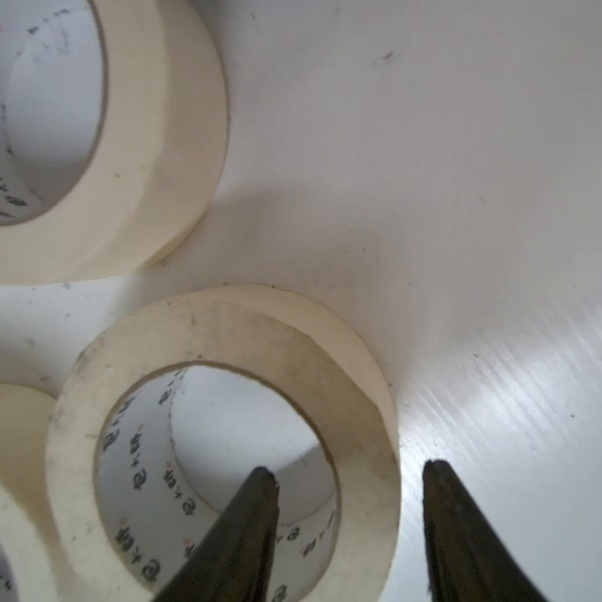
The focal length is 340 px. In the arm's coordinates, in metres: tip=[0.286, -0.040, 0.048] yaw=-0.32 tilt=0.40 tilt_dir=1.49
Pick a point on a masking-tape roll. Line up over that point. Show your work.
Masking-tape roll: at (261, 333)
Spot straight below the gripper: (358, 492)
Offset right in the image ≈ -0.026 m
Offset up in the image ≈ 0.041 m
Image right, in the arm's axes = (cos(yaw), sin(yaw)) = (cos(-0.32), sin(-0.32)) = (0.949, -0.315)
Image up, in the arm's axes = (-sin(yaw), cos(yaw)) = (0.315, 0.949)
Move = offset right · image right + offset up · image up = -0.026 · (0.949, -0.315) + 0.041 · (0.315, 0.949) = (-0.012, 0.047) m
Target = tip + move = (0.286, -0.040) + (-0.012, 0.047) = (0.274, 0.007) m
Length of the move = √((-0.012)² + 0.047²) = 0.049 m
Lined up to begin with (within 0.02 m)? 0.049 ≥ 0.02, so no
